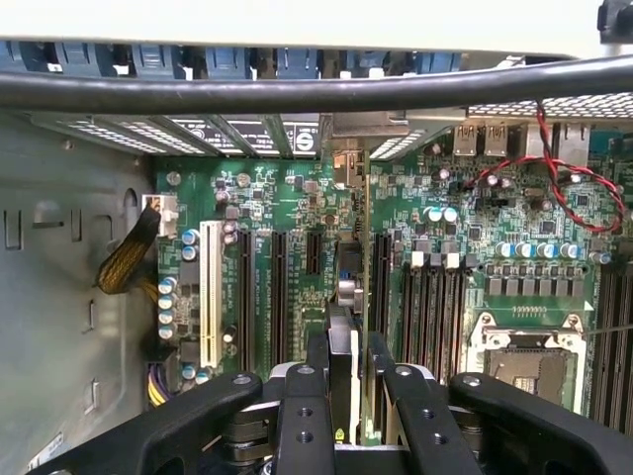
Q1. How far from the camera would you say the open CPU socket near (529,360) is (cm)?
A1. 24.2

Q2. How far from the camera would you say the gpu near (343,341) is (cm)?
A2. 13.6

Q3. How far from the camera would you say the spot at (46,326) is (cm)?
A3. 15.0

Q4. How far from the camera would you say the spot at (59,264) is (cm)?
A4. 15.8

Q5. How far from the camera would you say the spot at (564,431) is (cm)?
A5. 8.0

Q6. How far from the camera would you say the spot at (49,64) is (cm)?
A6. 11.5

